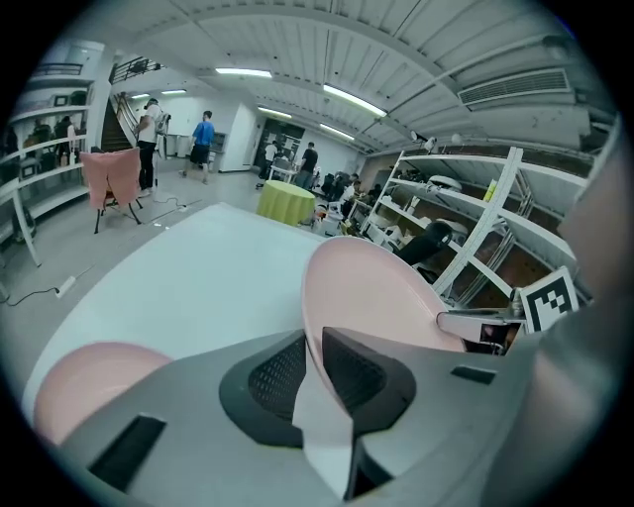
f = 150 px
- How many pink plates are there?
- Two
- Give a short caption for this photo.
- A gripper holds a pink plate over a white table in a busy workshop.
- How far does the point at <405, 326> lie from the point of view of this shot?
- 0.18 m
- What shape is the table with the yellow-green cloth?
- Round
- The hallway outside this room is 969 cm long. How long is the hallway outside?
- The hallway outside is 969 cm long.
